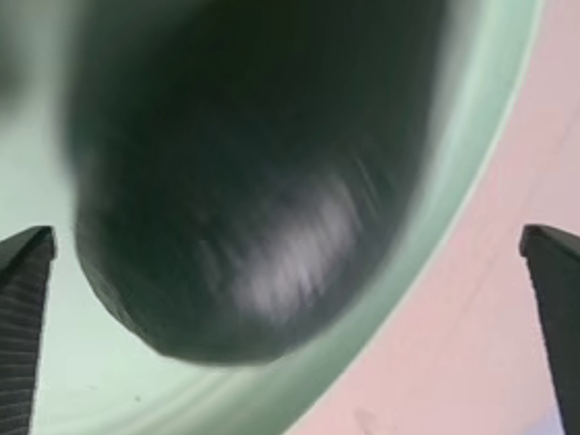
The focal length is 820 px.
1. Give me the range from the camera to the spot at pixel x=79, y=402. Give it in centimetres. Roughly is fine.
20 cm
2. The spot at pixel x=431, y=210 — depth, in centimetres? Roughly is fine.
26 cm
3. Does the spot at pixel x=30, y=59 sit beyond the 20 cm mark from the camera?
no
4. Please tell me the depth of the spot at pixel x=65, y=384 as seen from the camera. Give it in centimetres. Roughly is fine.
19 cm
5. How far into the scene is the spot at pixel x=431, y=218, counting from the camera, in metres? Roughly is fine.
0.26 m
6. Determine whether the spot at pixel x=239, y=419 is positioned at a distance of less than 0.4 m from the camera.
yes
